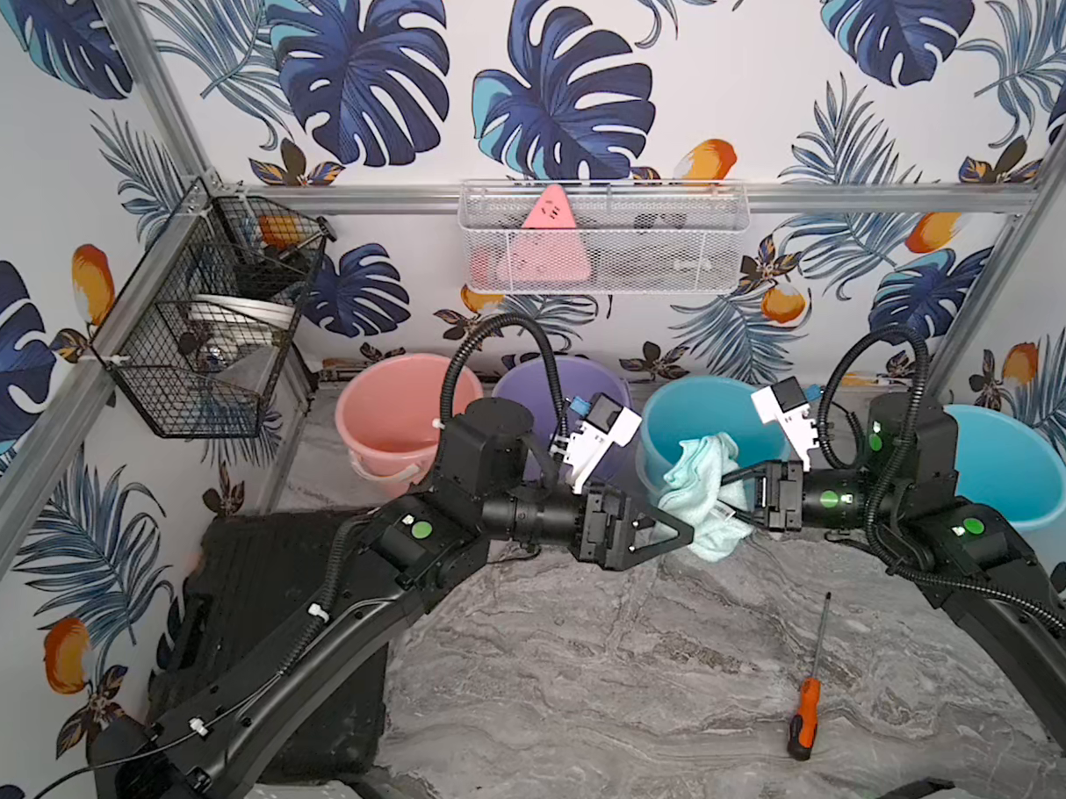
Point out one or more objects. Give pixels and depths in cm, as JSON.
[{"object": "orange handled screwdriver", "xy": [802, 738], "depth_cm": 81.9}, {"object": "pink triangular sponge", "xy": [548, 248], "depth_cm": 92.5}, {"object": "black wire basket", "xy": [197, 343], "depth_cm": 84.5}]
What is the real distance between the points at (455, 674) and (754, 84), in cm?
87.6
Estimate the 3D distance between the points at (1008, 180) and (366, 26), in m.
0.900
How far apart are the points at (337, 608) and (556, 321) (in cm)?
79.0
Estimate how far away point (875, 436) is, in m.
0.549
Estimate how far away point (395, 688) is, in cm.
88.7
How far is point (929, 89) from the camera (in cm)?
84.9
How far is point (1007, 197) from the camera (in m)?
0.957
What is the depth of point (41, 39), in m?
0.675
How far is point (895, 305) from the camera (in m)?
1.130
